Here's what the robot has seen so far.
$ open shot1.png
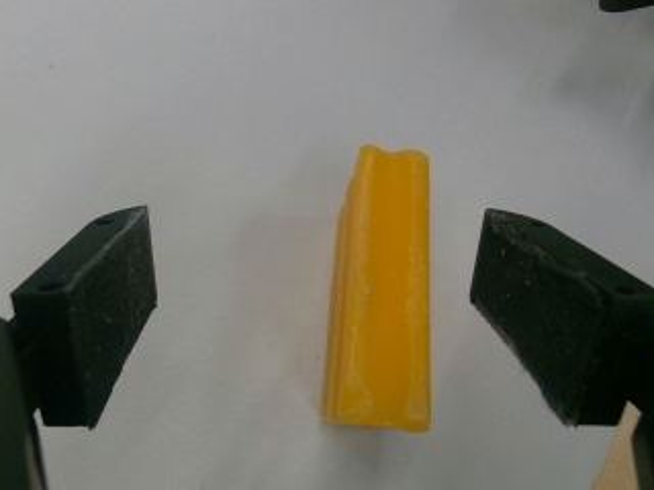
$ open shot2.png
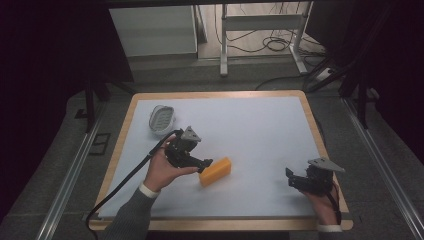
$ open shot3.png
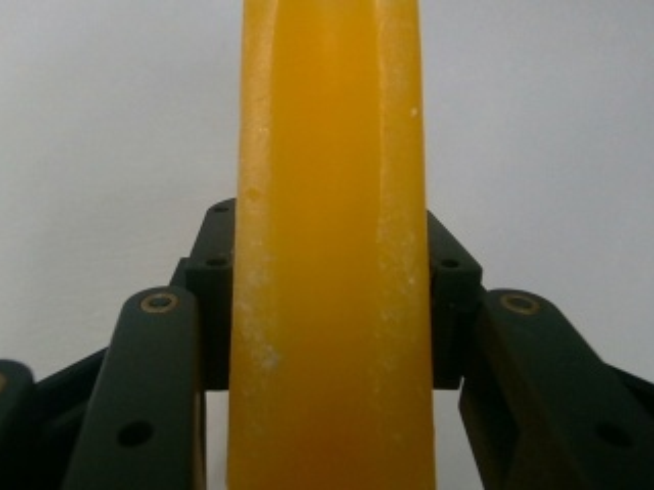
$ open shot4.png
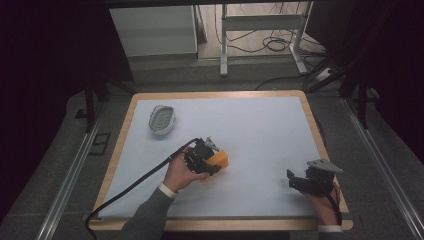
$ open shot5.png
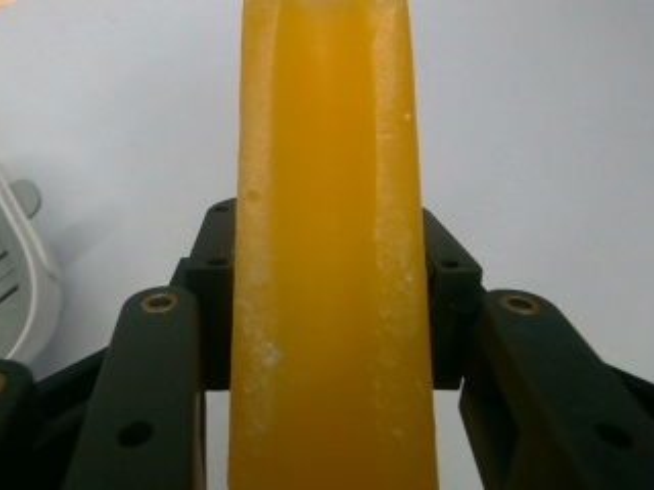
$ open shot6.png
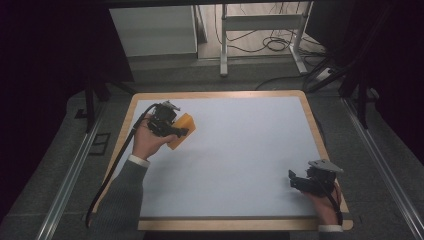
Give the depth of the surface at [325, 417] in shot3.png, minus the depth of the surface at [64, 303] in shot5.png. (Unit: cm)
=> -14.7 cm
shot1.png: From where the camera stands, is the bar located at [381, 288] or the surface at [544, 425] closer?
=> The bar located at [381, 288]
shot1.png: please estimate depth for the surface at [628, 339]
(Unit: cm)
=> 7.5 cm
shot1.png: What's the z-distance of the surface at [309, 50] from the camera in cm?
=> 28.8 cm
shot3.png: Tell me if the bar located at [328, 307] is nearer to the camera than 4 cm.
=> No
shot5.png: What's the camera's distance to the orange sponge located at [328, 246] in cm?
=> 7.5 cm
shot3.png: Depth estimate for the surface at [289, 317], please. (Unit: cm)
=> 7.3 cm
